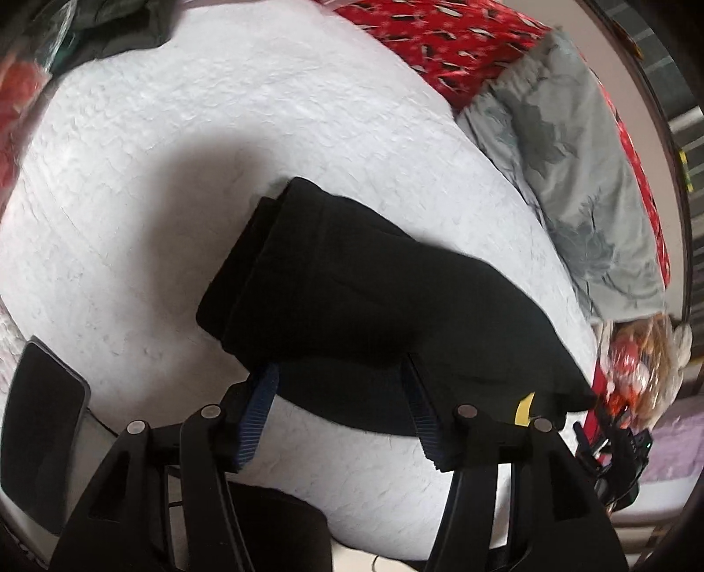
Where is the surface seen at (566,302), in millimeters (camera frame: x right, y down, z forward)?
(436, 24, 389)

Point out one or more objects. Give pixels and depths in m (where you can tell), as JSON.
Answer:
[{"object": "white quilted bed cover", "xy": [220, 132], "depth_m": 0.160}, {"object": "dark phone", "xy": [40, 422]}, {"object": "yellow tag", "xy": [523, 409]}, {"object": "grey flowered pillow", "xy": [567, 175]}]

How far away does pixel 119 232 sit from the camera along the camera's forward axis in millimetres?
125

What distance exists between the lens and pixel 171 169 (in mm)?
141

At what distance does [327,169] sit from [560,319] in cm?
44.9

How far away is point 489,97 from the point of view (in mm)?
301

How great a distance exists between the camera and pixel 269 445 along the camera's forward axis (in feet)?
0.488

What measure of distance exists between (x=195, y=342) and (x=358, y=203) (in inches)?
5.64

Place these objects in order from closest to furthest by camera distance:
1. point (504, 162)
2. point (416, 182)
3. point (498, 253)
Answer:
1. point (416, 182)
2. point (498, 253)
3. point (504, 162)

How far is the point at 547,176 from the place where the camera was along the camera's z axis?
329mm

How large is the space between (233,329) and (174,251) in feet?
0.203

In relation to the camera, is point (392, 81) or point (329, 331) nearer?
point (329, 331)

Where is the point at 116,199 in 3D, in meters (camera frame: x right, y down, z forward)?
(-0.145, -0.058, 0.124)

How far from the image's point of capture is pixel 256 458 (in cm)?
14.6

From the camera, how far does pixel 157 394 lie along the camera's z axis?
5.10 inches

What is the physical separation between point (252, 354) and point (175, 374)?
54mm

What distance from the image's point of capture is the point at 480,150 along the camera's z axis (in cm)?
36.1

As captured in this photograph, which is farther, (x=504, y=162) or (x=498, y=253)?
(x=504, y=162)
